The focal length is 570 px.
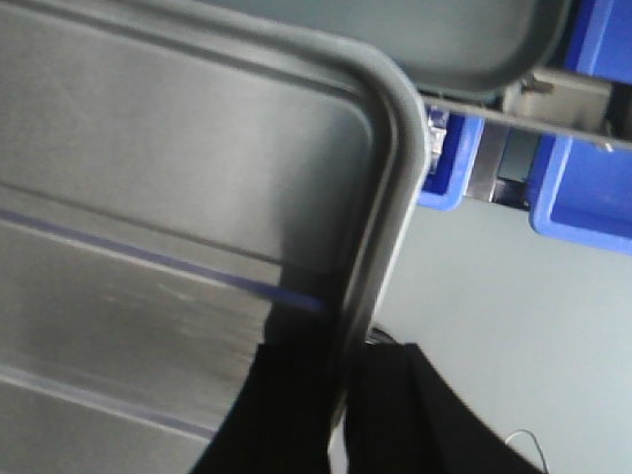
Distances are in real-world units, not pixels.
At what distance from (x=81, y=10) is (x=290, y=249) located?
66 mm

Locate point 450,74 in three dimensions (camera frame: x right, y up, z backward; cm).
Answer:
(5.6, 6.8, -23.7)

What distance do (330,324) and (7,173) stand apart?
0.283 feet

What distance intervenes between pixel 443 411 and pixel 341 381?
0.083 ft

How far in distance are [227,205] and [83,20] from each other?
0.048 m

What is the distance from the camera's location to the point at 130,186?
0.136 metres

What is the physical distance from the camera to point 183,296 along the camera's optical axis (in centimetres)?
14.3

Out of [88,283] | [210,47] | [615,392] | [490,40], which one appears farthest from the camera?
[615,392]

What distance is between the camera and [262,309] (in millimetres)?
141

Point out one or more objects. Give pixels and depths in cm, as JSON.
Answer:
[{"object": "silver tray", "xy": [135, 189], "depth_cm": 13.6}, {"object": "blue-grey tray", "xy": [446, 17], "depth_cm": 23.0}]

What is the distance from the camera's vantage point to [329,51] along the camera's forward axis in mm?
101

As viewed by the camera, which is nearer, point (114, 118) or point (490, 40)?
point (114, 118)

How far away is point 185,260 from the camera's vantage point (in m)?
0.140

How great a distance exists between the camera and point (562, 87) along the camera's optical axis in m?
0.241

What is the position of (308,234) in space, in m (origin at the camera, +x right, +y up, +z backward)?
(-0.002, 0.000, -0.120)

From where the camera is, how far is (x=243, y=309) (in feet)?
0.466

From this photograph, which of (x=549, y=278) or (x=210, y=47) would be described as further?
(x=549, y=278)

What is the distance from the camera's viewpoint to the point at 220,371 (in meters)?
0.145
